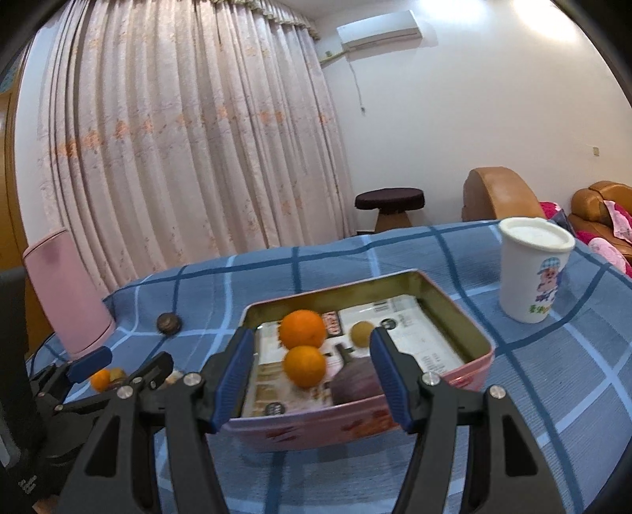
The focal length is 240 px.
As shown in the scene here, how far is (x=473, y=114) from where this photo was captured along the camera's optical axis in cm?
146.6

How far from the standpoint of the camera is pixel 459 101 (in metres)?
1.473

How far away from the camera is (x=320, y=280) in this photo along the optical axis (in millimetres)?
317

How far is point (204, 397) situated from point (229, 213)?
1.400m

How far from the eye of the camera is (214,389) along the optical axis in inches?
2.83

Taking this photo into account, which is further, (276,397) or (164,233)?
(164,233)

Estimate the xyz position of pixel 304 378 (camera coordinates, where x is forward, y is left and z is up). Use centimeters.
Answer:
(18.4, 0.3, -8.8)

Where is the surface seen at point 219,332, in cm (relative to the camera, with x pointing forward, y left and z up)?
(29.6, 11.7, -8.1)

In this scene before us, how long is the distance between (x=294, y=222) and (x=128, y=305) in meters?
1.486

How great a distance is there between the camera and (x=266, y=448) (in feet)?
0.452

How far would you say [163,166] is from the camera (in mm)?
984

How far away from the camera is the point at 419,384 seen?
72 mm

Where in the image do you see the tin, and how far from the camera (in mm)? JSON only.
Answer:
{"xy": [466, 328], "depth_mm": 167}

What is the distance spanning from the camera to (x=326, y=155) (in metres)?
2.054

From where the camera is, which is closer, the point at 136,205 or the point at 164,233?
the point at 136,205

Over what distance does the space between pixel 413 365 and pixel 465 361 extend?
13.6 centimetres

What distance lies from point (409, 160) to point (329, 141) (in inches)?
31.48

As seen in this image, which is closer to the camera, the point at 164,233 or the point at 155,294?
the point at 155,294
